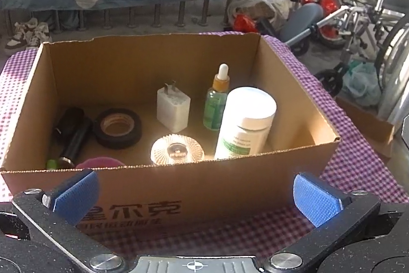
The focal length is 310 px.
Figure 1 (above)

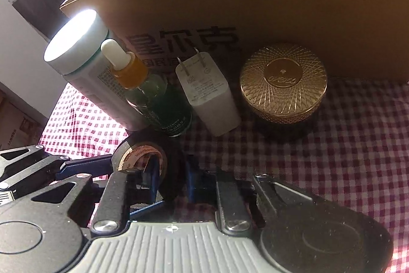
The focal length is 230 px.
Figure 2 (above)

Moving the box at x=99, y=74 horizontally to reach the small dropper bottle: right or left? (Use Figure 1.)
Right
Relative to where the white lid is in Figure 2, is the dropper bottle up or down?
Down
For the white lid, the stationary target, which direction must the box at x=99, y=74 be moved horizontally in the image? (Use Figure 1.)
Right
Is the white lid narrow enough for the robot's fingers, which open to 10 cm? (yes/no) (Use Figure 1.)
Yes
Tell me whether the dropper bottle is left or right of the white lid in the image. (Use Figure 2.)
Right
